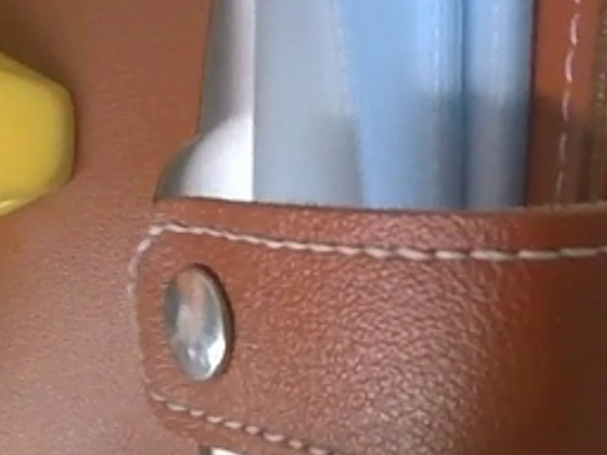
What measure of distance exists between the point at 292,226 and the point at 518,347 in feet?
0.066

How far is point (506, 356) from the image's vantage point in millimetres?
62

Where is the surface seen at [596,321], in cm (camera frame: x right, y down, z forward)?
(2.0, 0.6, 6.1)

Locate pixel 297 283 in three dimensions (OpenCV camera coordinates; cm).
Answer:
(0.0, 0.4, 7.2)

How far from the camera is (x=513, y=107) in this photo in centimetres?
7.1

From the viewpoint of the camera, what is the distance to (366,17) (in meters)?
0.088

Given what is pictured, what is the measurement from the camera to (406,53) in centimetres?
8.0

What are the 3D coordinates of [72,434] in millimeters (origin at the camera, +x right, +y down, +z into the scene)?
(-36, 33, 155)

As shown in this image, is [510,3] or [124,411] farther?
[124,411]

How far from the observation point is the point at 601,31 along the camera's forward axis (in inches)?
2.65

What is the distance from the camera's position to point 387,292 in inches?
2.59

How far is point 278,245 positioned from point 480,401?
0.020m

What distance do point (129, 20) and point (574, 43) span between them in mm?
93

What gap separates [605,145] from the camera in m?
0.068

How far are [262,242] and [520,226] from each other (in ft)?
0.074

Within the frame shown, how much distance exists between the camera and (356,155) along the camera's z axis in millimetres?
92

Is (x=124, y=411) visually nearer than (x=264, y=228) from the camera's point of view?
No

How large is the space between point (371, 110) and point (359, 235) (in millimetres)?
24

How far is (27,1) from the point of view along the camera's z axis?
6.06 inches
